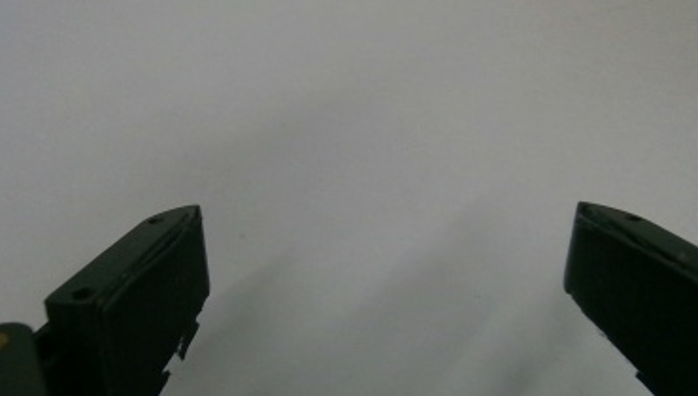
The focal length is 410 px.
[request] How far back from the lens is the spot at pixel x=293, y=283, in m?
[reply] 0.13 meters.
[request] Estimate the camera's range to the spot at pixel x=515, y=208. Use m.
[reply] 0.14 meters.
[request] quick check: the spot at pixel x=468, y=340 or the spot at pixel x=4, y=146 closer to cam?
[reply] The spot at pixel x=468, y=340.
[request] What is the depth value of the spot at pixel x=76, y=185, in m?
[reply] 0.14 meters.
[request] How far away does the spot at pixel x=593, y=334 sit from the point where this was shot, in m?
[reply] 0.12 meters.
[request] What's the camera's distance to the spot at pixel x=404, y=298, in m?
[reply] 0.13 meters.
